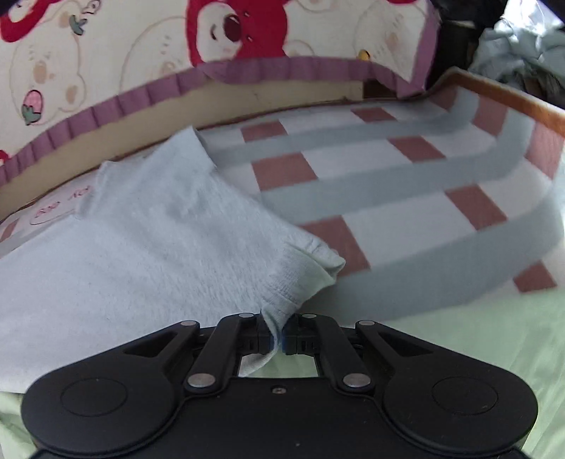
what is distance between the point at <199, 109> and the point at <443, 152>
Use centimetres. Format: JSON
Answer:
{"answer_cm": 41.9}
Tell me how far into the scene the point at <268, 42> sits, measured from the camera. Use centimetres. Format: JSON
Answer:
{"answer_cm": 34.7}
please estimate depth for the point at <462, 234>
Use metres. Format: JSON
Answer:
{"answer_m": 0.224}
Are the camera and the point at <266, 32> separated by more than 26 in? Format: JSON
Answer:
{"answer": false}
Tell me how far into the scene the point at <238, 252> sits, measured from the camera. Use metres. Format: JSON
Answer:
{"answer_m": 0.234}
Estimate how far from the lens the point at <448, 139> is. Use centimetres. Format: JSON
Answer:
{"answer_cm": 35.2}
